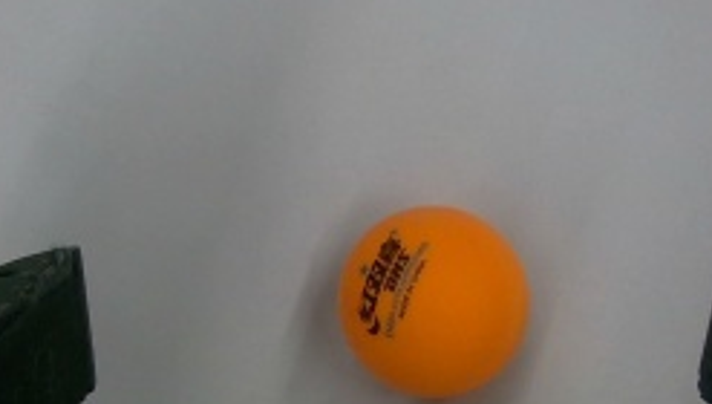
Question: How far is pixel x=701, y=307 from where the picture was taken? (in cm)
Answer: Maybe 15.5 cm.

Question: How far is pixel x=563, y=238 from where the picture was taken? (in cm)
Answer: Maybe 16.3 cm.

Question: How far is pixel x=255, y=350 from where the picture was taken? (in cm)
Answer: Maybe 16.3 cm.

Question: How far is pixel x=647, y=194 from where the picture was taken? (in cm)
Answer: Maybe 16.4 cm.

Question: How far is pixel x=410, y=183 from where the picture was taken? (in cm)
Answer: Maybe 17.2 cm.

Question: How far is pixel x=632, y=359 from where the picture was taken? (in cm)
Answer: Maybe 15.3 cm.

